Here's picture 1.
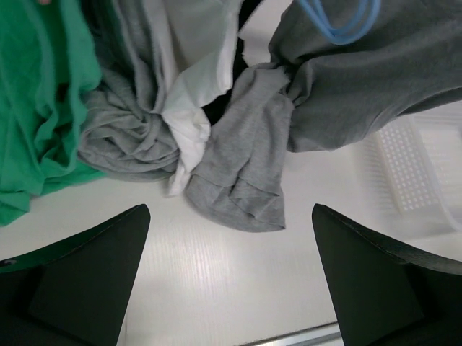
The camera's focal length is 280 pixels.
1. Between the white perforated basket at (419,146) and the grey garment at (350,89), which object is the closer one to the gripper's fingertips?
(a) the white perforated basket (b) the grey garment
(b)
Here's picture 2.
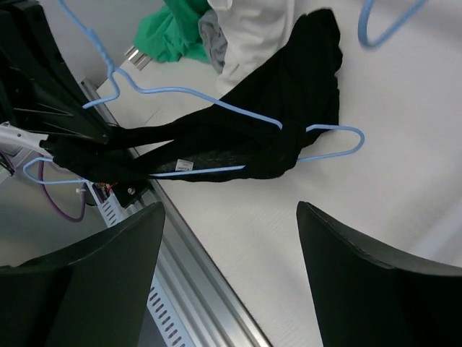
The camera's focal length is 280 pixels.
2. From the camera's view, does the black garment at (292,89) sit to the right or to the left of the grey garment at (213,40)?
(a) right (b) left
(a)
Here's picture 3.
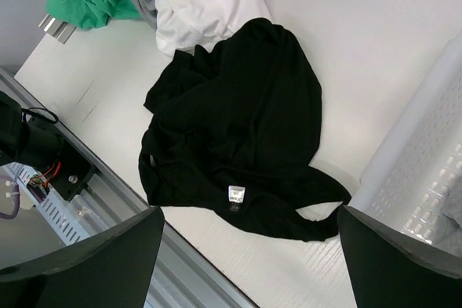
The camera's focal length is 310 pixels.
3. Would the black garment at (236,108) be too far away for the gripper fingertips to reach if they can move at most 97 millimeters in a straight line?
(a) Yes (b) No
(a)
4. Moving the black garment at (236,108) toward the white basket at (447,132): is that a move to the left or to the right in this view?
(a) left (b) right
(b)
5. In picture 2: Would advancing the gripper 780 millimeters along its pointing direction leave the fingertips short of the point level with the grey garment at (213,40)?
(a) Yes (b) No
(b)
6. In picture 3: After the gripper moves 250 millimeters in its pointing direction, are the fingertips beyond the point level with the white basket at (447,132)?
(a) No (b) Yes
(b)
